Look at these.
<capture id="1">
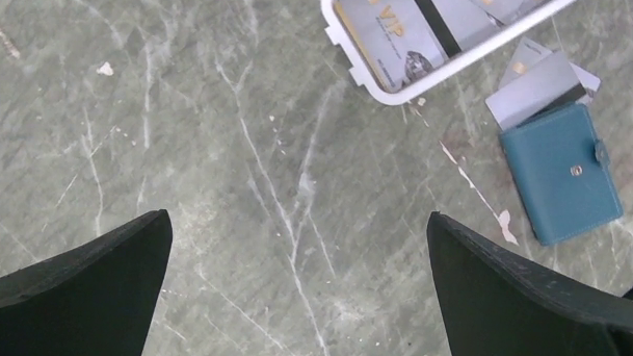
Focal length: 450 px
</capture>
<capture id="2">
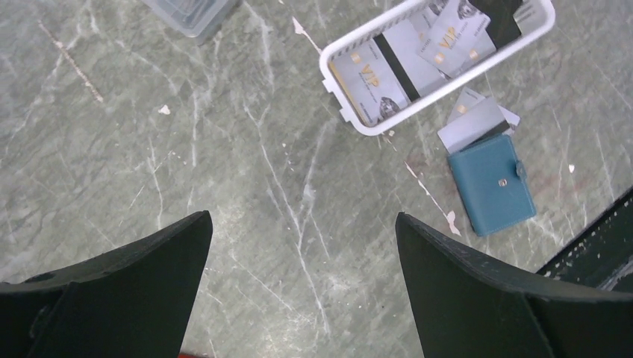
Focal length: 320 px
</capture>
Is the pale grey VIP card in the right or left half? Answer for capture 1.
right
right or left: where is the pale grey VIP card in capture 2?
right
